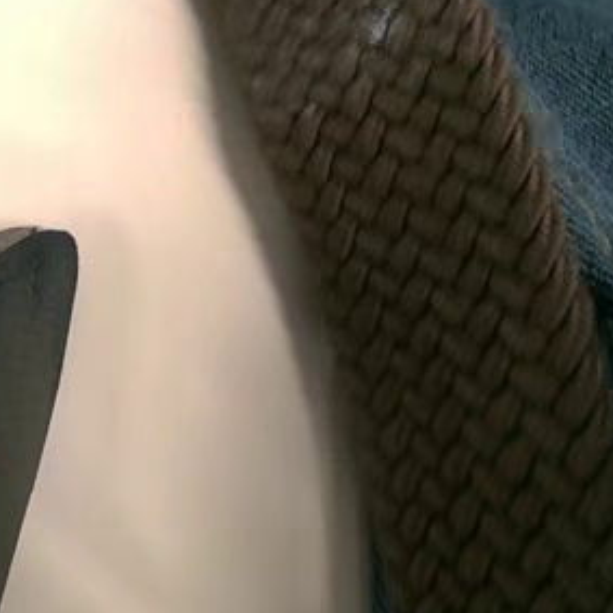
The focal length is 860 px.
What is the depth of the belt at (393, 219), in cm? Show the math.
Actual span ~ 2.8 cm
Edge pixels: (306, 246), (548, 172)
Apparent span = sqrt((548 - 306)**2 + (246 - 172)**2) = 253 px
Depth = focal length * actual span / apparent span = 860 * 2.8 / 253 = 9.5 cm
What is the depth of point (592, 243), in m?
0.09
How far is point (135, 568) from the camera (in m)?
0.09
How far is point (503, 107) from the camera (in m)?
0.09
